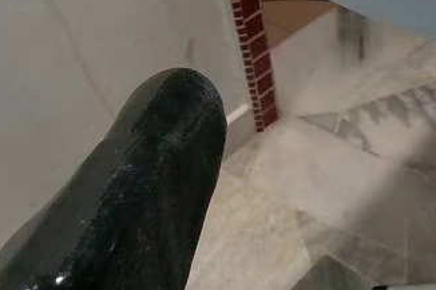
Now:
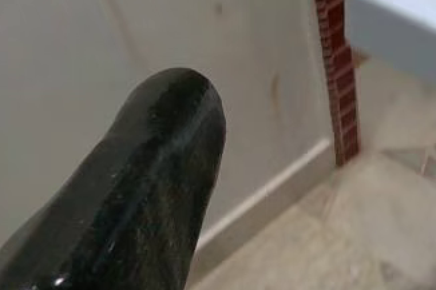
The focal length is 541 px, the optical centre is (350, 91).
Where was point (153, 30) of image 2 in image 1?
out of view
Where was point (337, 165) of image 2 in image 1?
[257, 129]
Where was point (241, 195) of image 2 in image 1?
hidden
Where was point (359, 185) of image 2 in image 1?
[277, 146]
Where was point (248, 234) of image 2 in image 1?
hidden
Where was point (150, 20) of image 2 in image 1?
out of view
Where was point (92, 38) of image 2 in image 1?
out of view
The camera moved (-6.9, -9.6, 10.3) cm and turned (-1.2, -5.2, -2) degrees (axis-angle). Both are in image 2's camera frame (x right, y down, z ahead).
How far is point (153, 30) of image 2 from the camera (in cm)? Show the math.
In image 1: out of view, so can't triangulate
Estimated depth: about 68.9 cm
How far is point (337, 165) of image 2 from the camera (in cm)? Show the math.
In image 1: (257, 129)
Lens distortion: small
Without the rotation = (257, 129) rotated by (1.2, 5.2, 2) degrees = (306, 115)
Parallax in y = 115 - 165 = -50 px
Pixels from centre = 115 - 91 = 24 px
Depth = (focal length * move down - pixels from centre * move ahead) / parallax = (541 * (-9.6) - 24 * 10.3) / (-50) = (-5193.6 - 247.2) / (-50) = -5440.8 / (-50) = 108.8 cm
